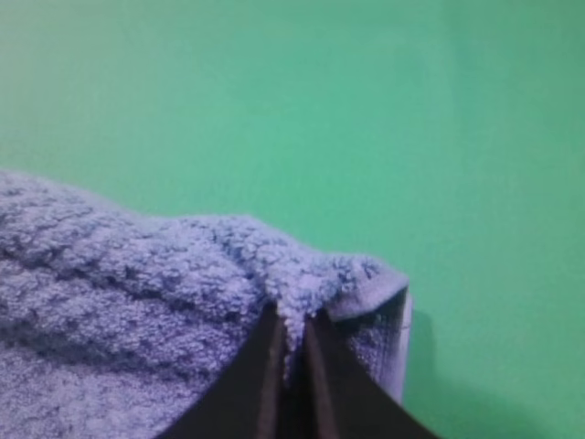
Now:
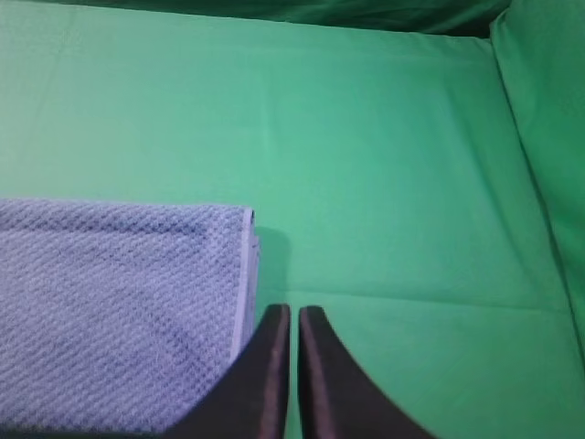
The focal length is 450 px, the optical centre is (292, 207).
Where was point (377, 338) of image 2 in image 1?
out of view
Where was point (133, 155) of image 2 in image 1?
[153, 70]
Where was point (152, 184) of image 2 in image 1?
[183, 137]
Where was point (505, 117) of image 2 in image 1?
out of view
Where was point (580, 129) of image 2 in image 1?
out of view
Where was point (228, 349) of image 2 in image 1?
out of view
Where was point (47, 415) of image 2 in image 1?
out of view
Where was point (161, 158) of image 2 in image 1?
[209, 84]
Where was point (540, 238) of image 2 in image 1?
out of view
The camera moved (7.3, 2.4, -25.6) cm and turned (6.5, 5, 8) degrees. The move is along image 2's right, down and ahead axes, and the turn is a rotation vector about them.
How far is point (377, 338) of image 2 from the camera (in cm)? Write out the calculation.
Match in image 1: out of view, so can't triangulate
Estimated depth ≈ 41.0 cm
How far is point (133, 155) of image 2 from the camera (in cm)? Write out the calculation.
Match in image 1: (153, 70)
Lens distortion: small
Corrected for the turn = (153, 70) rotated by (-6.5, -5, -8) degrees = (98, 144)
Disparity in x = 98 − 133 = -35 px
Pixels from centre = 98 − 292 = -194 px
Depth = (focal length × move right − pixels from centre × move ahead) ÷ disparity = (450 × 7.3 − (-194) × (-25.6)) ÷ (-35) = (3285 − 4966.4) ÷ (-35) = -1681.4 ÷ (-35) = 48.0 cm
